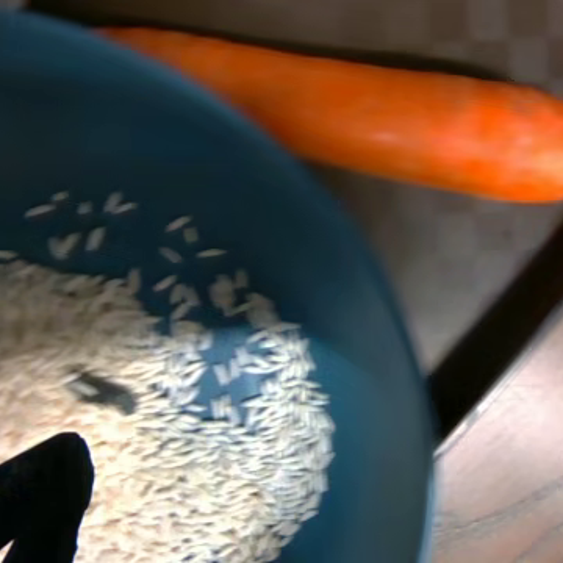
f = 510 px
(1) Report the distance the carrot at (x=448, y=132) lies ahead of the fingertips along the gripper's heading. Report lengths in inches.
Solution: 2.4 in
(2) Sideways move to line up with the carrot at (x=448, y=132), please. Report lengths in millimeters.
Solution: right by 29 mm
